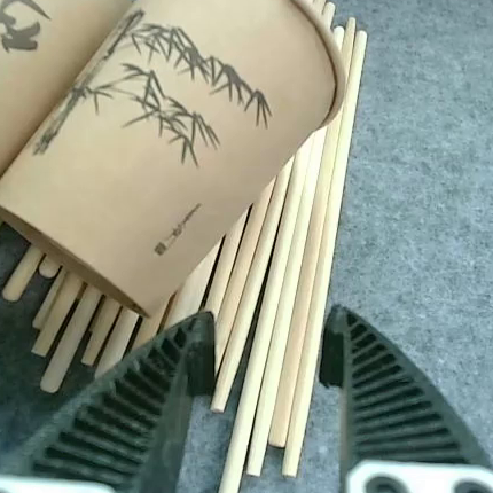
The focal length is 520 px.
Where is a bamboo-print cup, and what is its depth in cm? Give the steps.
Location: (212, 80)
Edge pixels: (91, 61), (264, 185)
Apparent size = √((264 - 91)² + (185 - 61)²) = 213 px
Real size ≈ 5.5 cm
Distance = focal length × real size / apparent size = 520 × 5.5 / 213 = 13.4 cm
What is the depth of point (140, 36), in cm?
12.9
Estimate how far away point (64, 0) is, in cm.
14.1
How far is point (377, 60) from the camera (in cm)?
22.9
